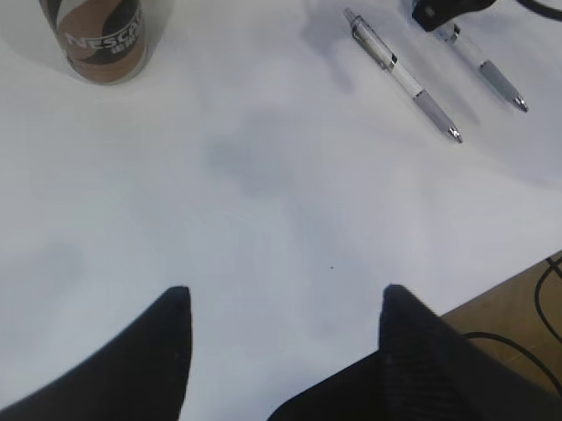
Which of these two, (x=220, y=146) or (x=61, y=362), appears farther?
(x=220, y=146)

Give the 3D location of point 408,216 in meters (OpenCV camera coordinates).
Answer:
(0.103, 0.005, 0.365)

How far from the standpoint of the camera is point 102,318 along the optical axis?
0.30 metres

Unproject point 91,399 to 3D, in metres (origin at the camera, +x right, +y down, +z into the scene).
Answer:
(-0.029, 0.029, 0.070)

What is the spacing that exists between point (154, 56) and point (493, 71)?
29.4 cm

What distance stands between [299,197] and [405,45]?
6.71 inches

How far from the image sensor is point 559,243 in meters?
0.39

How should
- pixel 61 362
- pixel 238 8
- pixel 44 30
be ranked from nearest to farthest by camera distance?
pixel 61 362
pixel 44 30
pixel 238 8

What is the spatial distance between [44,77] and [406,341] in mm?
323

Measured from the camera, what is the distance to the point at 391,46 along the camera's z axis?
390mm

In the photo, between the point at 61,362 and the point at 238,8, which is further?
the point at 238,8

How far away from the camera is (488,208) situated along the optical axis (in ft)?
1.26

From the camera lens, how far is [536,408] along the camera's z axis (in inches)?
2.67

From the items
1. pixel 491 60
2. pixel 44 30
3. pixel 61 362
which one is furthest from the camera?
pixel 491 60

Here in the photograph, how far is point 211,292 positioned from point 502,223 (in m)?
0.25

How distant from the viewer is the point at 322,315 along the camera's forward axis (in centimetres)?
33.6

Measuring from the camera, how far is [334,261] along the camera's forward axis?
1.134ft

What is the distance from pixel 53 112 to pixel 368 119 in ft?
0.79

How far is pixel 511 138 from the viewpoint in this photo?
1.312 ft

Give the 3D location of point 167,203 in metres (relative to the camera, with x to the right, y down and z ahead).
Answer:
(-0.082, -0.005, 0.326)

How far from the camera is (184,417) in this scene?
1.000 feet

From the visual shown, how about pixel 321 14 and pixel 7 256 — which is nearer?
pixel 7 256
